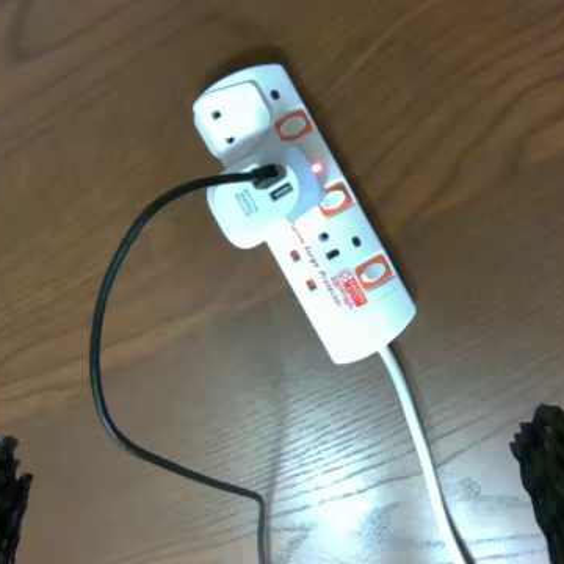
Prompt: In gripper-forward terms, how far away is the white adapter @ 253,119 from the tips (centimeters)?
Response: 27.0 centimetres.

